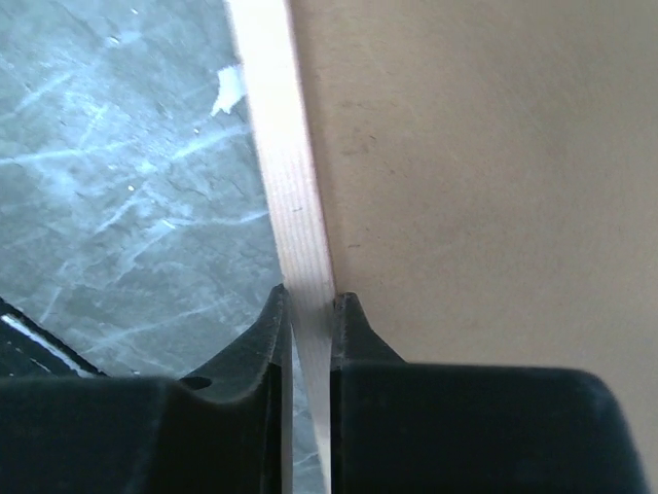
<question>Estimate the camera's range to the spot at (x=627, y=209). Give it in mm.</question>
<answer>156 mm</answer>
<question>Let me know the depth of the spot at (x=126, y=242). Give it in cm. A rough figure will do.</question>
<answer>16 cm</answer>
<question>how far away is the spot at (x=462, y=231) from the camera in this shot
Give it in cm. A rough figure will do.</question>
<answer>16 cm</answer>
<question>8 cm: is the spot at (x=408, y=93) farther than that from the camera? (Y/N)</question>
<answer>Y</answer>
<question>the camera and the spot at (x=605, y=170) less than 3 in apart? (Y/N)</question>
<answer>N</answer>
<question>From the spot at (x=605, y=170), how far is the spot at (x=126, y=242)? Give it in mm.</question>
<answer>167 mm</answer>
